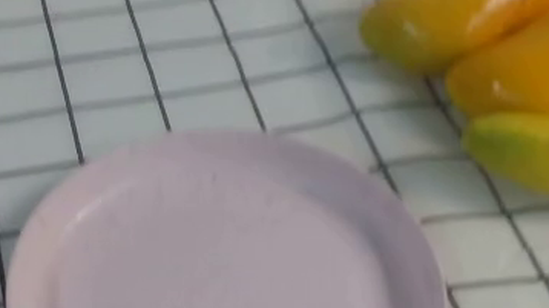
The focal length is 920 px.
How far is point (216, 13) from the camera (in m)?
0.52
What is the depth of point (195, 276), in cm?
41.1
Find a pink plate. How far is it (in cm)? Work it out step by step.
Pixel: (220, 302)
Edge pixels: (6, 303), (443, 303)
Size in pixels = 443 - 6 = 437 px
Actual size ≈ 18.3 cm
Depth = focal length × actual size / size in pixels = 920 × 18.3 / 437 = 38.5 cm
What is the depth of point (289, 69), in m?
0.49
